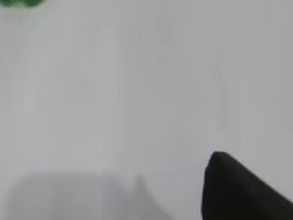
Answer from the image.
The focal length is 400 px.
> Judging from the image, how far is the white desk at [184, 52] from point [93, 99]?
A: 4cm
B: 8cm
B
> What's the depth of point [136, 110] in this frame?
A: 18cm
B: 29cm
B
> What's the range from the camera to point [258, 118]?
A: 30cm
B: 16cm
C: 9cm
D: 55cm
A
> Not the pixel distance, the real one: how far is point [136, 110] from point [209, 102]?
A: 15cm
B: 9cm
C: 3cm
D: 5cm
D
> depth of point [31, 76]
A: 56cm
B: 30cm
B
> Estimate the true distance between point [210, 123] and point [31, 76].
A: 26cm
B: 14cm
B
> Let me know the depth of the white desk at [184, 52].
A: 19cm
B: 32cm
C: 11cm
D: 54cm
B
